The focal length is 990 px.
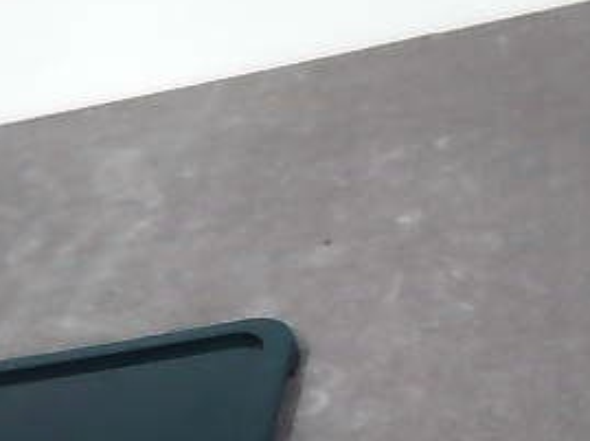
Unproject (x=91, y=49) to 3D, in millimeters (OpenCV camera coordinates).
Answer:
(-146, -122, 743)

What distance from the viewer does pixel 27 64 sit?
29.73 inches

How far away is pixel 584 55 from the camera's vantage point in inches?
23.31

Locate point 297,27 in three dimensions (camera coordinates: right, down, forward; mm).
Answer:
(2, -134, 715)

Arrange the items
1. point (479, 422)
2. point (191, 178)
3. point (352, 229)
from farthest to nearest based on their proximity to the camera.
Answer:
point (191, 178), point (352, 229), point (479, 422)

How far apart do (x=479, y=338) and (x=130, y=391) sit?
13.9 cm

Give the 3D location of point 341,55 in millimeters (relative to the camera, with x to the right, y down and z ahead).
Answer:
(33, -116, 720)

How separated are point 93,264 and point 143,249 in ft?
0.088

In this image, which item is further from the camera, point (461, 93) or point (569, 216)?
point (461, 93)

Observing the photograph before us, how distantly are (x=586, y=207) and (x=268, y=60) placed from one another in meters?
0.350

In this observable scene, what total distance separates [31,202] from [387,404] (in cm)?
34.5

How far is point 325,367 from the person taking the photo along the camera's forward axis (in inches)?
14.72

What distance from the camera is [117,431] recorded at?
369 mm

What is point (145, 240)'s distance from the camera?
1.717 feet

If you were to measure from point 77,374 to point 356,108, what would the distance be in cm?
27.2

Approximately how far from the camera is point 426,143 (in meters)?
0.539

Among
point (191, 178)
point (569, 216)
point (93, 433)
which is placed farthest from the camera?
point (191, 178)

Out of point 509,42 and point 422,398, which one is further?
point 509,42

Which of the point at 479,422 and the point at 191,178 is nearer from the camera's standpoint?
the point at 479,422

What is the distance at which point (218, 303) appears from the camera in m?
0.443

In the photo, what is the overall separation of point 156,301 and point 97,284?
48 mm

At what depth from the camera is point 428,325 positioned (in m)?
0.380

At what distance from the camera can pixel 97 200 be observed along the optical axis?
1.944 ft
